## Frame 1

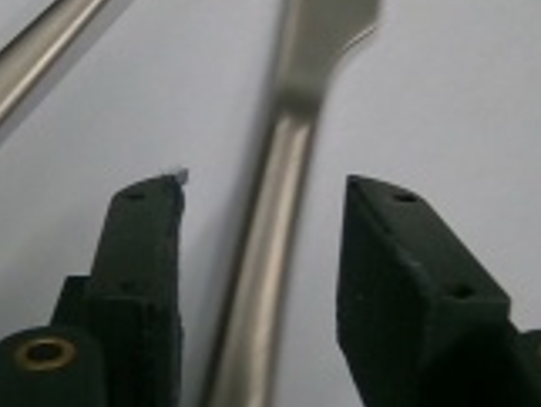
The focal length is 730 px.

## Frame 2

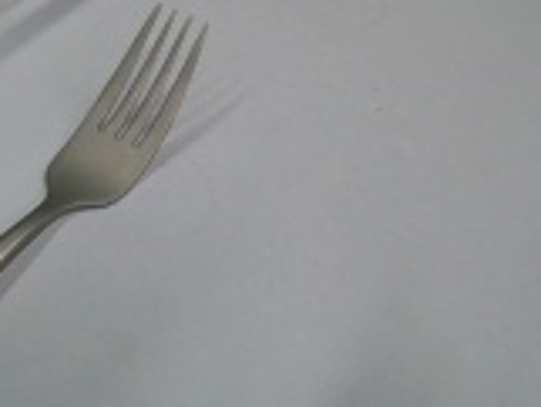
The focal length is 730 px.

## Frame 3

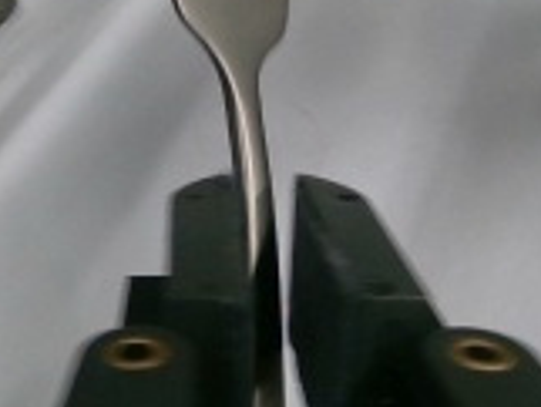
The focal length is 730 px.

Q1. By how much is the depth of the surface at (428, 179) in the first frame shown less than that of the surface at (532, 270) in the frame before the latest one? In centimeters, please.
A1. 3.9cm

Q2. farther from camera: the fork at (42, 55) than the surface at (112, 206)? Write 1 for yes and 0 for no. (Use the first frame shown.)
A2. 1

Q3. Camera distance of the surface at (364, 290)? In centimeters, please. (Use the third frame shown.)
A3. About 7.8cm

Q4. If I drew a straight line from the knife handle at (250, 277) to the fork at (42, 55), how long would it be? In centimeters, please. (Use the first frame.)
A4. About 6.5cm

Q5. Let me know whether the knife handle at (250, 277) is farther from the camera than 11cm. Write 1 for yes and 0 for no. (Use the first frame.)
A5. 1

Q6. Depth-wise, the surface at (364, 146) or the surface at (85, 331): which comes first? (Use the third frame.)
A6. The surface at (85, 331)

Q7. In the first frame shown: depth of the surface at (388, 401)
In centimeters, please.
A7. About 8.5cm

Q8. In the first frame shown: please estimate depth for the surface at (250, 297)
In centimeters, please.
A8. About 14.3cm

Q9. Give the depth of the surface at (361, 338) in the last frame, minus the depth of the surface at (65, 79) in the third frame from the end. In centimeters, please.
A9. -7.6cm

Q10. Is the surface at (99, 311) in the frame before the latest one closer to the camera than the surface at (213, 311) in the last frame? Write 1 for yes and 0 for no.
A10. 0

